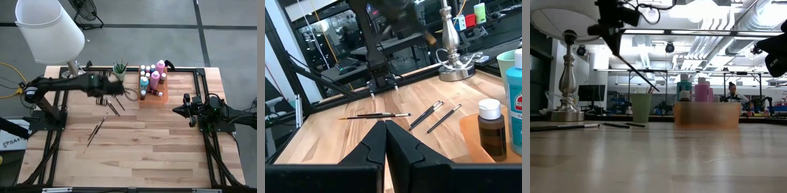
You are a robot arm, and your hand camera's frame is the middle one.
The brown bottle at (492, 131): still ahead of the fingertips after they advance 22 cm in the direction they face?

no

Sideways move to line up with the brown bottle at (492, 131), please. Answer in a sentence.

The side offset from the fingertips to the brown bottle at (492, 131) works out to 167 mm to the right.

